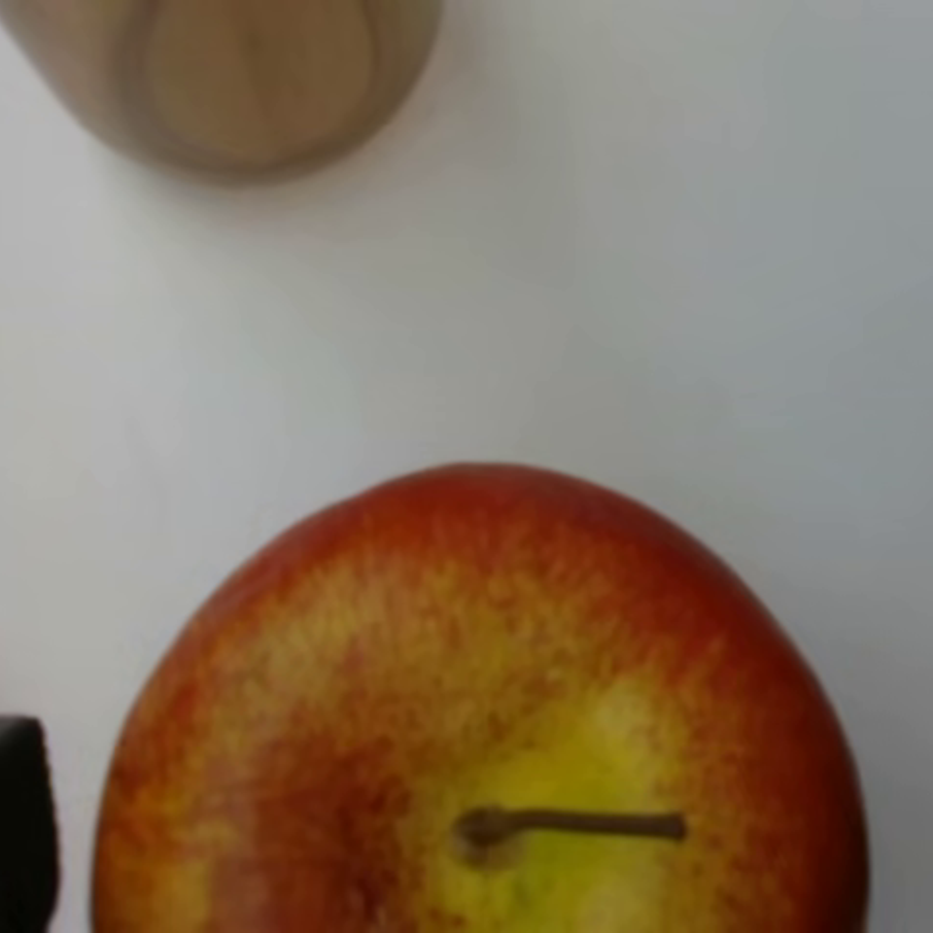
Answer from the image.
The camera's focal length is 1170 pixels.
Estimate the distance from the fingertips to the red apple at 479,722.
about 1.9 centimeters
